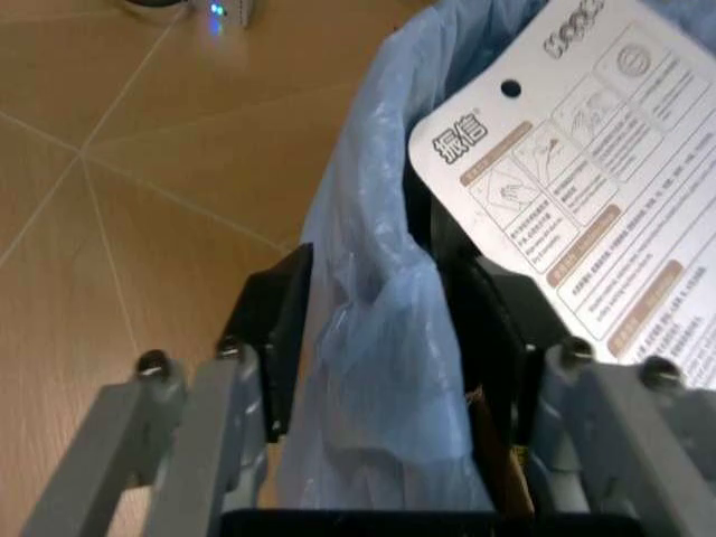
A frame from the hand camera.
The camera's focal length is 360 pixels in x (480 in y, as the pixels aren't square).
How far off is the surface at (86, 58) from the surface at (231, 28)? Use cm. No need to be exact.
They're about 16 cm apart.

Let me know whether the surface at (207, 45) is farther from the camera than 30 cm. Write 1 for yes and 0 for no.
1

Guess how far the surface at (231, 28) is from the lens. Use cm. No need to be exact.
The surface at (231, 28) sits about 45 cm away.

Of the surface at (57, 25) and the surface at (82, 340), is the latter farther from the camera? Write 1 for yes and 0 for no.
0

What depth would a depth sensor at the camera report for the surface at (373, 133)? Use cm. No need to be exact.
Around 11 cm.

